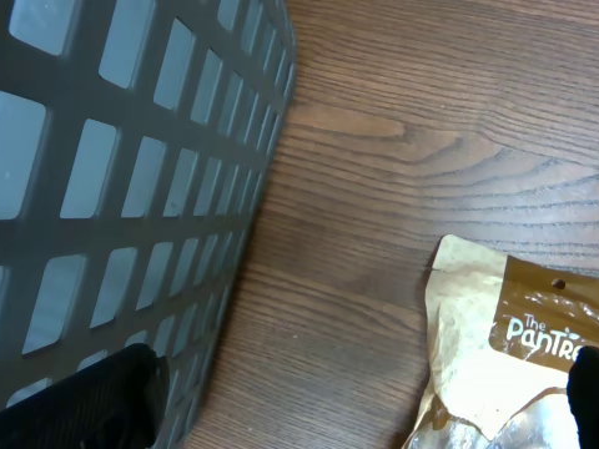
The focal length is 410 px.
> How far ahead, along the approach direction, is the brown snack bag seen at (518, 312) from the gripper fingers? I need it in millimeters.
About 124 millimeters.
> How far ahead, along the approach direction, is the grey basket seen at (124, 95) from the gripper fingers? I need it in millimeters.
About 46 millimeters.
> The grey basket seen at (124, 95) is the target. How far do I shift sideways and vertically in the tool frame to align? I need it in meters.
Left by 0.064 meters, up by 0.055 meters.
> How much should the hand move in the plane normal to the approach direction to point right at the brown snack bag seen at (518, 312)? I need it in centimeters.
Right by 9.8 centimeters, down by 8.1 centimeters.
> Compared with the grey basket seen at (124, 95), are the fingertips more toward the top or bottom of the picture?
Bottom.
